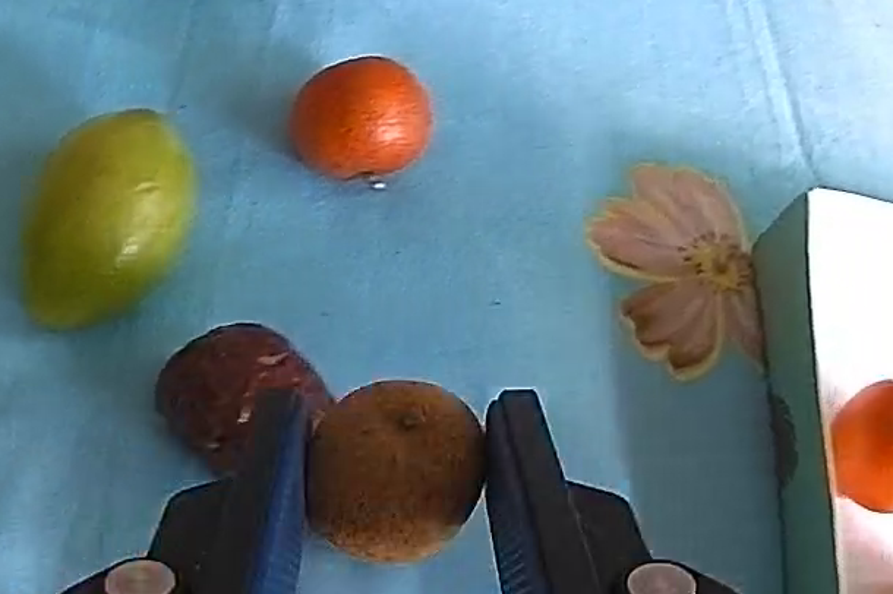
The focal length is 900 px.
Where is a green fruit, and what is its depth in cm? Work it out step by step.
Position in the image: (110, 217)
Endpoints: (109, 114), (109, 319)
Size in pixels = 319 − 114 = 205 px
Real size ≈ 4.5 cm
Depth = focal length × real size ÷ size in pixels = 900 × 4.5 ÷ 205 = 19.8 cm
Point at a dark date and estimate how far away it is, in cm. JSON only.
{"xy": [224, 388], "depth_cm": 16.3}
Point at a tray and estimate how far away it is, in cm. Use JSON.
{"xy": [788, 316], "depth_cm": 22.1}
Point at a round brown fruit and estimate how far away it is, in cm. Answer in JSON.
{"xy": [395, 498], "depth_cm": 11.1}
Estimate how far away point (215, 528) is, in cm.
8.9
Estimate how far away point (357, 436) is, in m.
0.114
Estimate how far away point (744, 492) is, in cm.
20.7
